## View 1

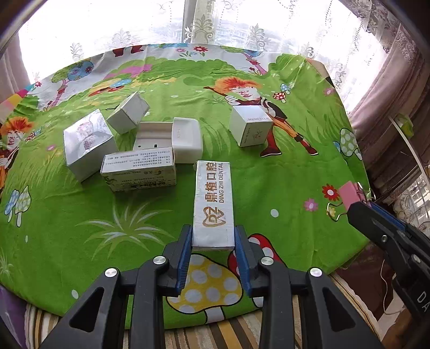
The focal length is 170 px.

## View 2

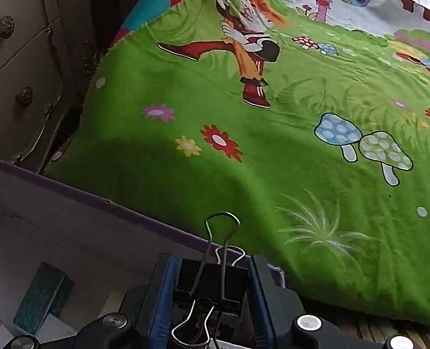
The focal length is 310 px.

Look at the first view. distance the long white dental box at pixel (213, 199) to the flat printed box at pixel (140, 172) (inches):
2.8
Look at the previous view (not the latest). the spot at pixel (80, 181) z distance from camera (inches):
6.0
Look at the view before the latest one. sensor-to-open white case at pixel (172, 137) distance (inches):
6.8
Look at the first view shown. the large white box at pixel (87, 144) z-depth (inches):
5.7
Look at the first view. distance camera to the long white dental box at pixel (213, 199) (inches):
5.1
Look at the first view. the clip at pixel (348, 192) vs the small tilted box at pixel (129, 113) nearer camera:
clip
